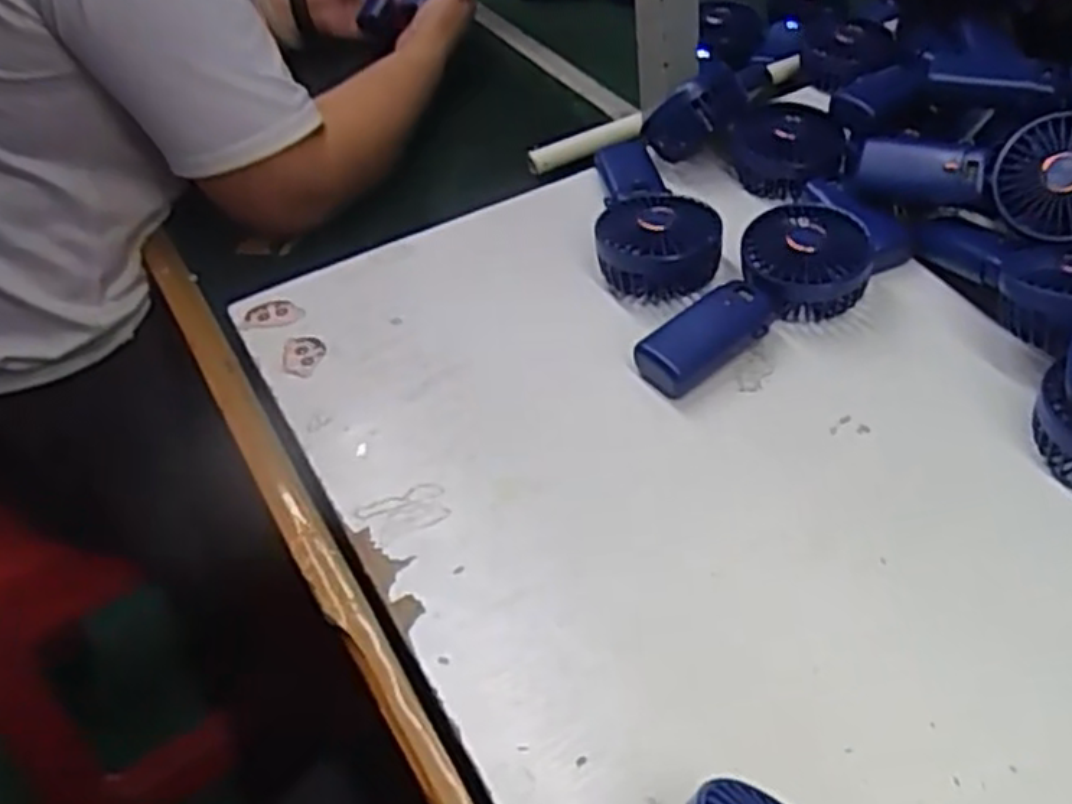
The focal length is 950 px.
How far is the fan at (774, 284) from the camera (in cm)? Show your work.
Endpoints: (634, 357), (868, 234)
Real span ≈ 17.1 cm
Span in pixels = √((868 - 634)² + (357 - 234)²) = 264 px
Distance from the camera = focal length × real span / span in pixels = 950 × 17.1 / 264 = 61.5 cm
